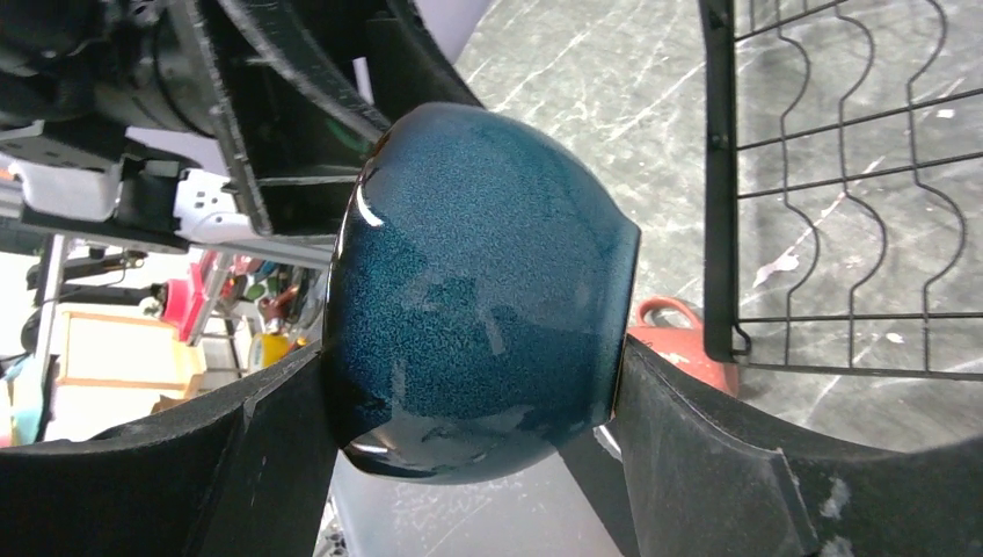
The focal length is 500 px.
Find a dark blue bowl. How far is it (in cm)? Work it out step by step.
Pixel: (482, 266)
Opposite edges: (451, 483), (505, 118)
Size in the image = sqrt((505 - 451)^2 + (483 - 118)^2) = 369 px
Physical size ≈ 9.2 cm
Distance = focal length * physical size / size in the image = 500 * 9.2 / 369 = 12.5 cm
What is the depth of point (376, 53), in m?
0.21
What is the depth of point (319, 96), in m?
0.15
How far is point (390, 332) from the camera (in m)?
0.11
